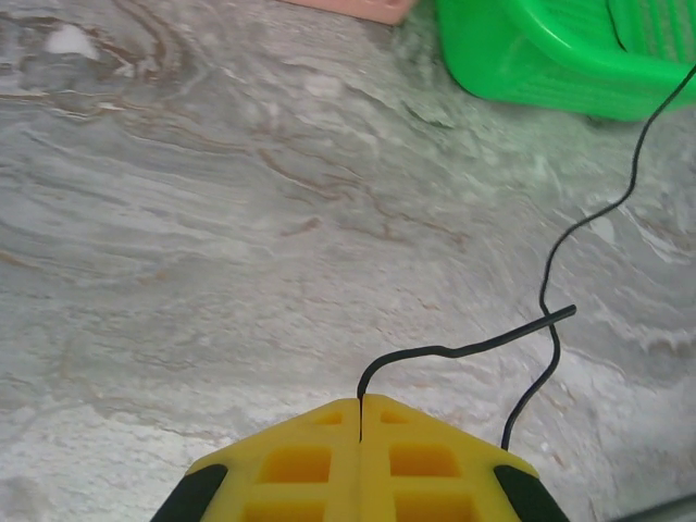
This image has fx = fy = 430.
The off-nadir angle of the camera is 23°.
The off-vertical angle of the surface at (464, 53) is 17°.
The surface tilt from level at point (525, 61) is 68°.
